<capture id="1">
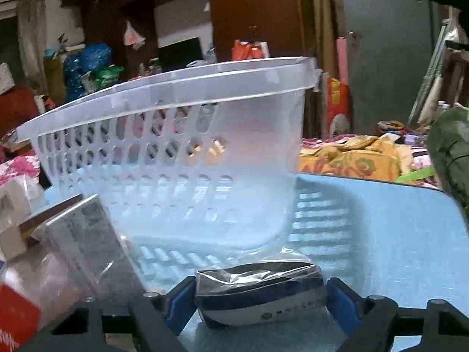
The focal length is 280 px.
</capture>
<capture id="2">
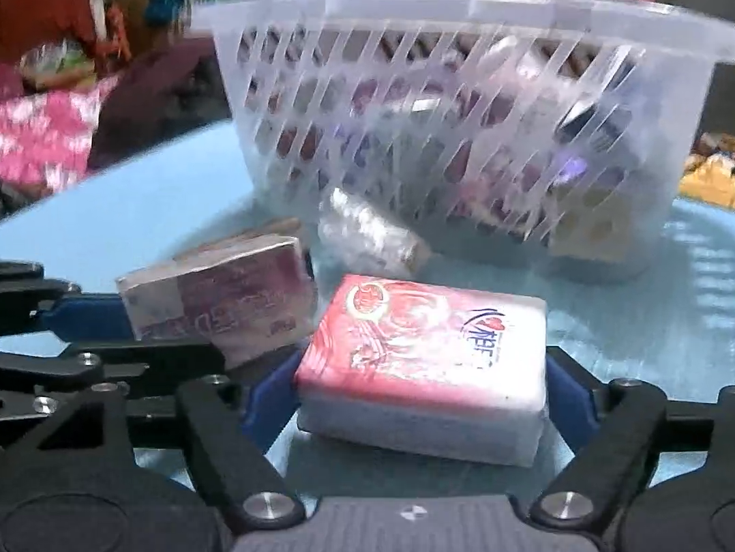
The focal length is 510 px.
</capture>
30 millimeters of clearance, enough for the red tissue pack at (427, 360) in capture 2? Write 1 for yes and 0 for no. 0
